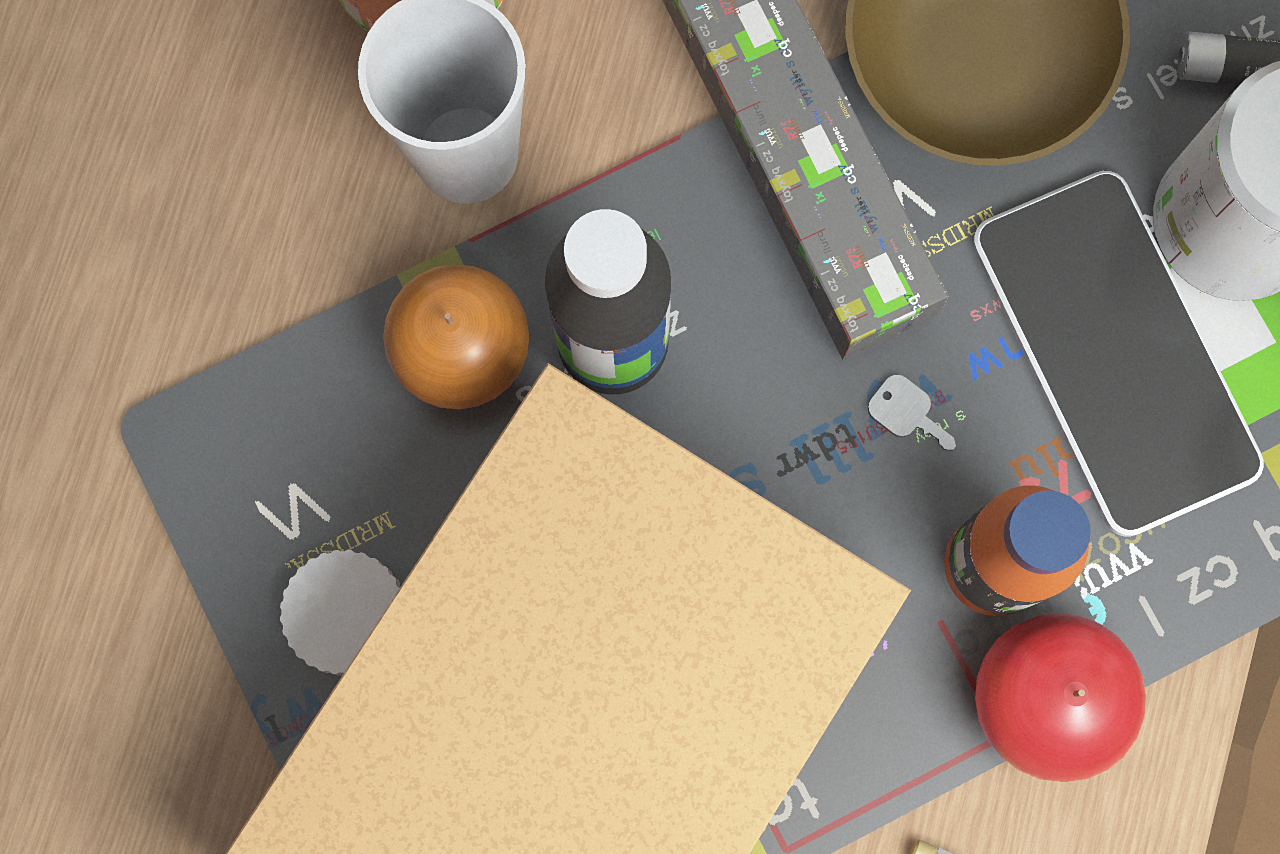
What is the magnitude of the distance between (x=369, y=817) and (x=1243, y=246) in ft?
1.352

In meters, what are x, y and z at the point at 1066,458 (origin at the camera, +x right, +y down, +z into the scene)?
(0.185, 0.014, 0.870)

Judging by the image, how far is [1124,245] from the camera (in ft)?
2.879

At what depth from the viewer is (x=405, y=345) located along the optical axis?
82.9cm

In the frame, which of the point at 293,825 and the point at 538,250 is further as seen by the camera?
the point at 538,250

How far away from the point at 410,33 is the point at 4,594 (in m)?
0.298

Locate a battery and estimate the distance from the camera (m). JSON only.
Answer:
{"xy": [1224, 57], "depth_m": 0.879}

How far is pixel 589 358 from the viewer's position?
0.807 metres

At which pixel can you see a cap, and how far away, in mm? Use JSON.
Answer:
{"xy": [335, 607], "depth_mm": 845}

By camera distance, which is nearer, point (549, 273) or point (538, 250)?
point (549, 273)

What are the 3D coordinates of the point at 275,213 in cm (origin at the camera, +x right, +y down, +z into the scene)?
(-16.2, -9.5, 89.4)

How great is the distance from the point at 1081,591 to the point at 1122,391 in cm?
8.8

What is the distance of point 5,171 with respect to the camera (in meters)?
0.897

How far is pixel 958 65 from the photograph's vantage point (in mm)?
897

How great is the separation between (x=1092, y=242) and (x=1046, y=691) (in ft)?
0.680

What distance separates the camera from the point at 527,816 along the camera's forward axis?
2.485 feet

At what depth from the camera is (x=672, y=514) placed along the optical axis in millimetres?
777

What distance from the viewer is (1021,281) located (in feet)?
2.871

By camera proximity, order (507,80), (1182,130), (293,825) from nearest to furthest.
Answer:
(293,825), (507,80), (1182,130)
